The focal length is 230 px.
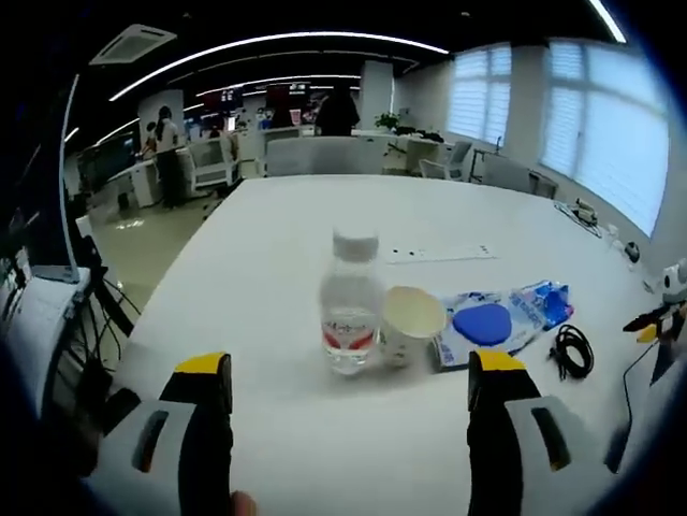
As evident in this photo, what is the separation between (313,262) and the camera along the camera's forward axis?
0.412m

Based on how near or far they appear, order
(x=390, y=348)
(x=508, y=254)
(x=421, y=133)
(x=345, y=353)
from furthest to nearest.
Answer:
(x=421, y=133) > (x=508, y=254) > (x=390, y=348) > (x=345, y=353)

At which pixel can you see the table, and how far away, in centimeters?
(279, 247), 44.8 centimeters

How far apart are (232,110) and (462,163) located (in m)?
3.271

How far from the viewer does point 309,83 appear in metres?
2.515

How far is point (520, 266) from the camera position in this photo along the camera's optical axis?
1.404 feet

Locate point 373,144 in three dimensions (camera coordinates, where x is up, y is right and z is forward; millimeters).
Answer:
(1522, 317, 2852)

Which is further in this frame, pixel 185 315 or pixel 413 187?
pixel 413 187

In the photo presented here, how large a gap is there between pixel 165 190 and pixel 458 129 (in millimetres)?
4954

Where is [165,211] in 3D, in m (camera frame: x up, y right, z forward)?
(0.663, -2.769, 2.532)

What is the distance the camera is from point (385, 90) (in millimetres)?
4592

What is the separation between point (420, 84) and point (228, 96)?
14.451 feet

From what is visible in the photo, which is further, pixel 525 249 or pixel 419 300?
pixel 525 249

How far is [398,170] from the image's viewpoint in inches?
160.81

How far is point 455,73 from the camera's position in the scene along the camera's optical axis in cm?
295.1

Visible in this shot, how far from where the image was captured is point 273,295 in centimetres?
33.8

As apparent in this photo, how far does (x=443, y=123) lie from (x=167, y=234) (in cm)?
500.1

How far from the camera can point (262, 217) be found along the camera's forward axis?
0.559 metres
